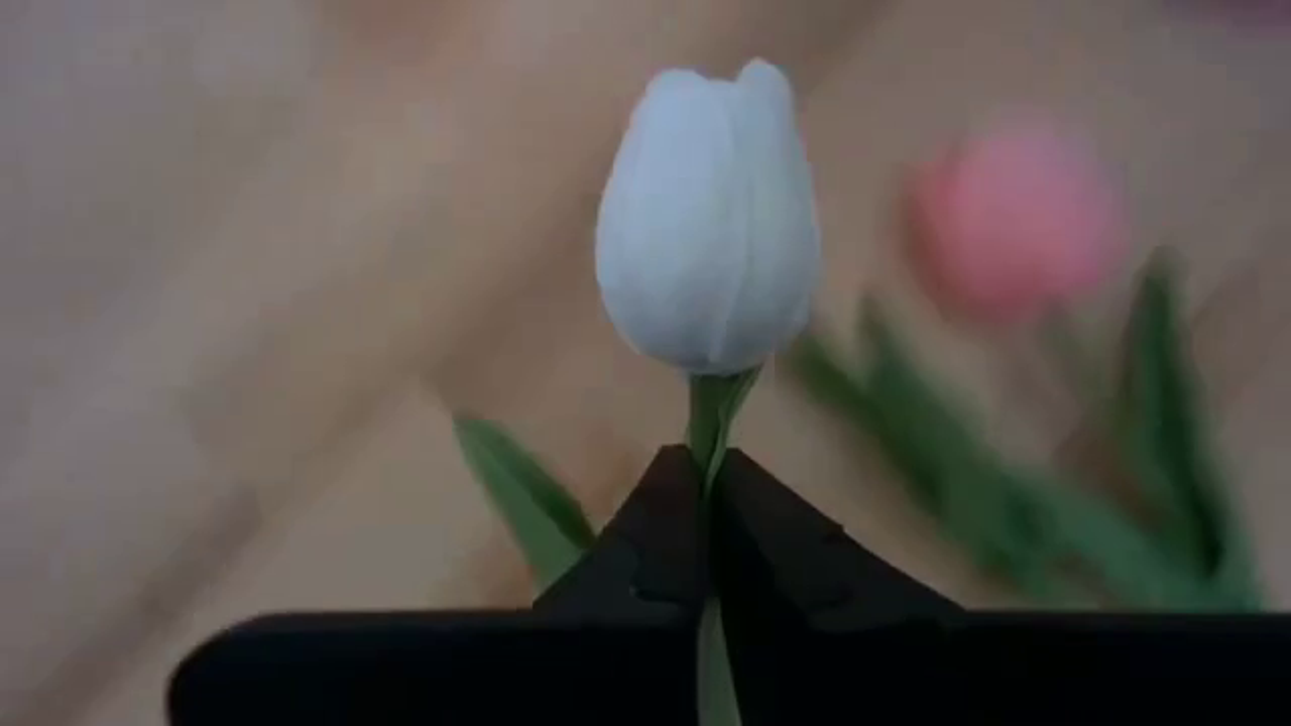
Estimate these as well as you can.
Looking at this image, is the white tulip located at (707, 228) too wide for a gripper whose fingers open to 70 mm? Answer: no
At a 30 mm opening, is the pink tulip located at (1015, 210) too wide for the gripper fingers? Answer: yes
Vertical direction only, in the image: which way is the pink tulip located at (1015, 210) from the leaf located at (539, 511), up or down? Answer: up
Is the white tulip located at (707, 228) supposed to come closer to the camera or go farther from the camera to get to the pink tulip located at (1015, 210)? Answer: farther
